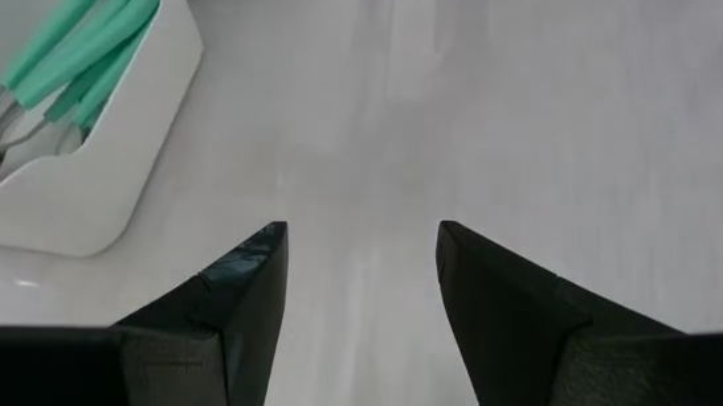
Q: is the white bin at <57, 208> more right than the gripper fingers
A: no
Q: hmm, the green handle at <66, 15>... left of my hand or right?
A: left
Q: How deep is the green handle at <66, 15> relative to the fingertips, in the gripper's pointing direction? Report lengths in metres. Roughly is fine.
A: 0.20
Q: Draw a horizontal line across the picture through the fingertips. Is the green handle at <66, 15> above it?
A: yes
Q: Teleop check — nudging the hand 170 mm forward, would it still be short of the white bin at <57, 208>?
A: no
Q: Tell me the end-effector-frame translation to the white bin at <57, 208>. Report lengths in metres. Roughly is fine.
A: 0.14 left, 0.03 down, 0.09 forward
